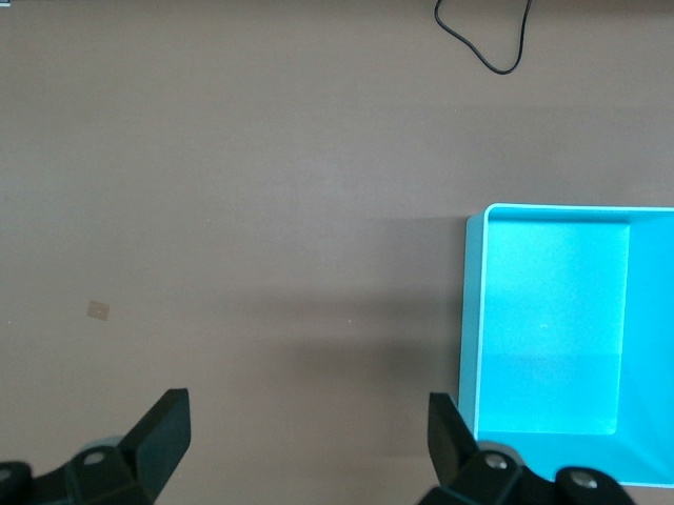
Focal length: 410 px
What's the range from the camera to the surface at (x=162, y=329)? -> 0.563 m
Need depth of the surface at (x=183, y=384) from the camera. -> 0.567 m
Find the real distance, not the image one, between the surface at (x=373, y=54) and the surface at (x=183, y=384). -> 0.519 m
